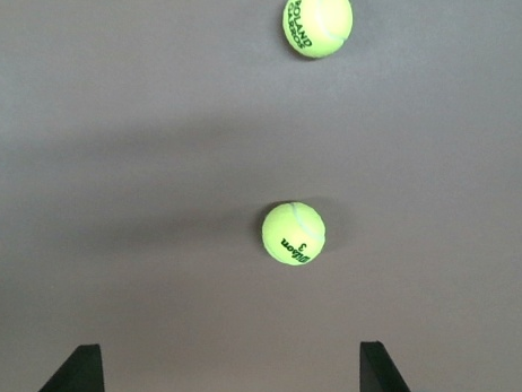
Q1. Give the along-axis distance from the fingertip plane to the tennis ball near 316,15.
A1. 25.8 centimetres.

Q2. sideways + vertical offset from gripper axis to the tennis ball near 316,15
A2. Right 6.5 centimetres, up 19.3 centimetres.

